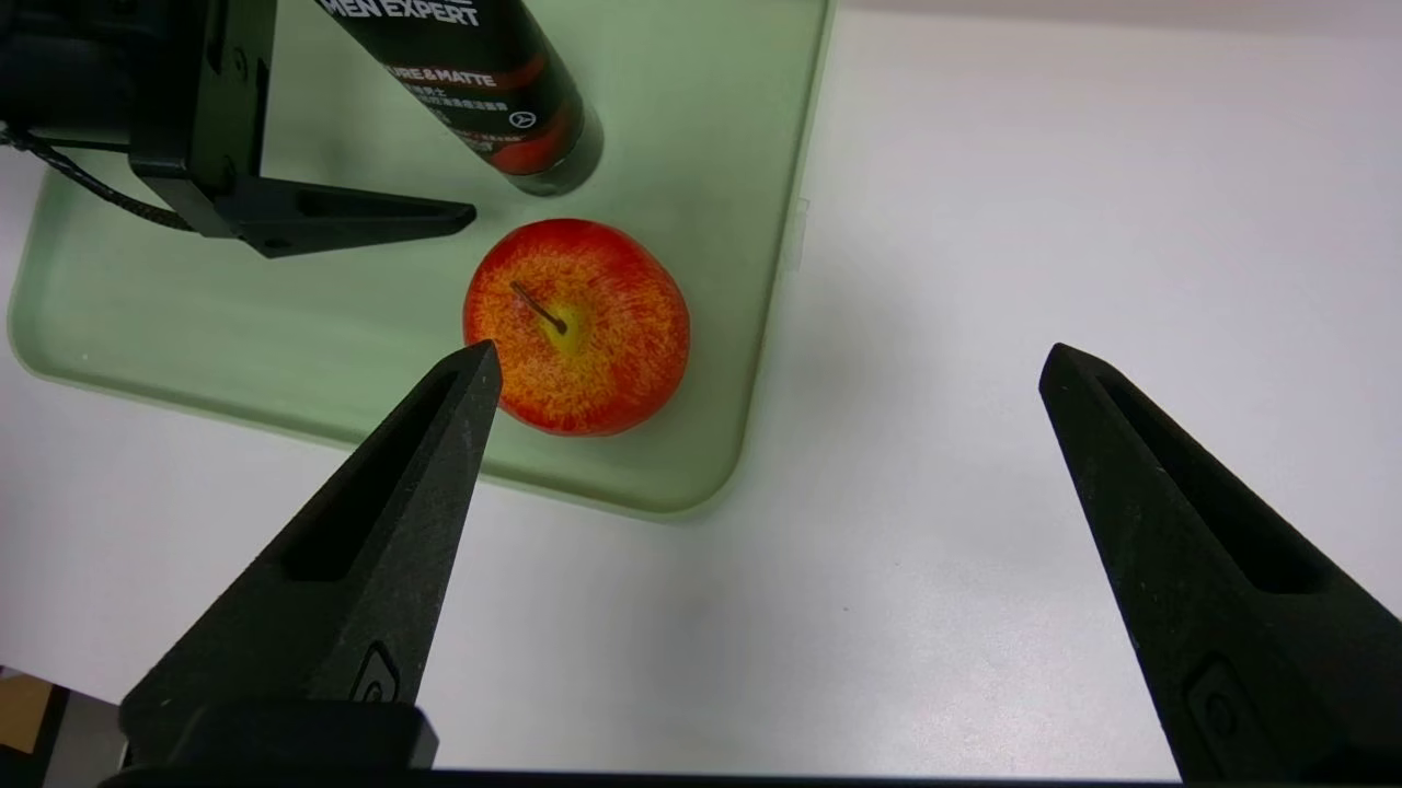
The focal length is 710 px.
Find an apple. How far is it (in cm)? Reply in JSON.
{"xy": [576, 304], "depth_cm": 23.5}
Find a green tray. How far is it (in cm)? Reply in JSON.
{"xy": [285, 346], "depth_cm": 33.2}
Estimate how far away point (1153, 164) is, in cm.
27.0
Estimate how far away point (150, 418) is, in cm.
34.5
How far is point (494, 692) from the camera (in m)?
0.296
